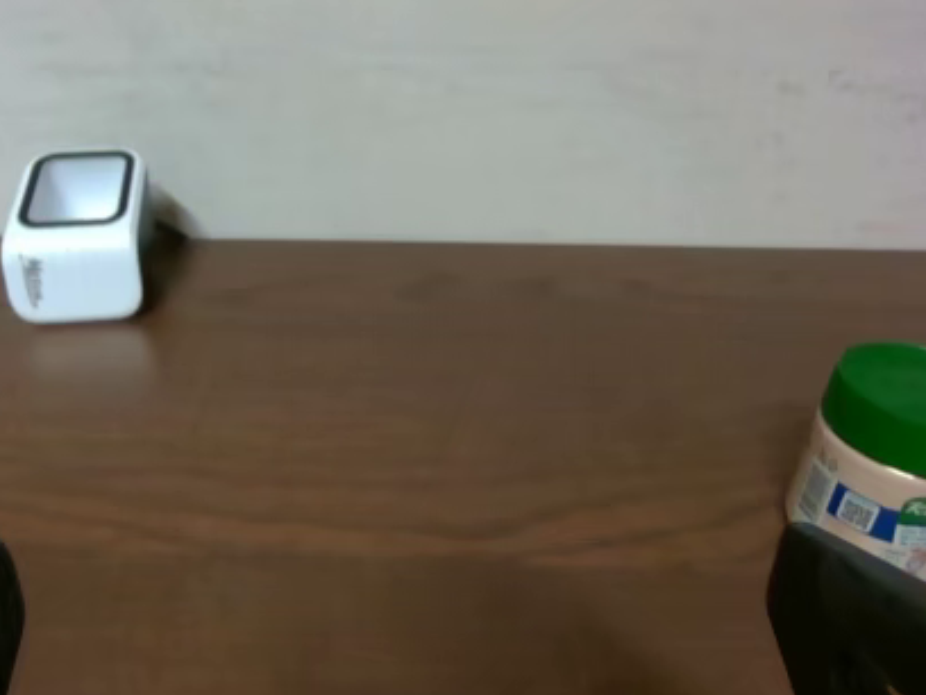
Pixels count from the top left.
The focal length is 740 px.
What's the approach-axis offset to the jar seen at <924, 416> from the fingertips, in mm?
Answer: 166 mm
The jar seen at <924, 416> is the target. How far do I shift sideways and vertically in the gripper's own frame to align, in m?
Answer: 0.201 m to the right; 0.072 m down
